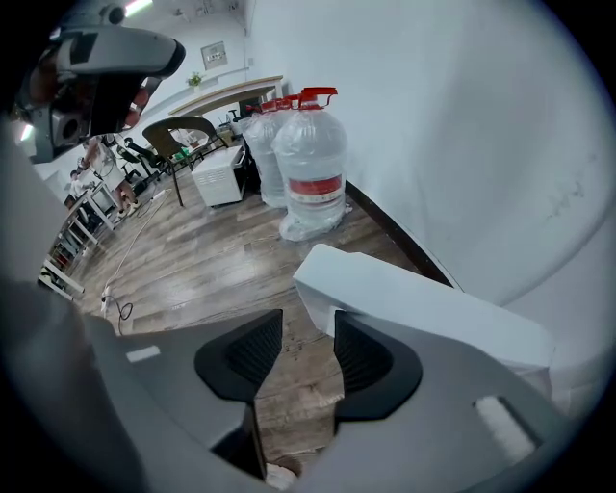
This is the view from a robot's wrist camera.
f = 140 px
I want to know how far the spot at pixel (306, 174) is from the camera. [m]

0.454 m

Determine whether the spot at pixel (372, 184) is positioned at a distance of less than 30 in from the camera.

yes

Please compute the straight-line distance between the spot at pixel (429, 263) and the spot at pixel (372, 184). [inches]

15.7 in

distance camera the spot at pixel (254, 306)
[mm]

463 mm

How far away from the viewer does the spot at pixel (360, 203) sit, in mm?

719 mm

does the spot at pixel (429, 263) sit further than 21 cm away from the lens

yes

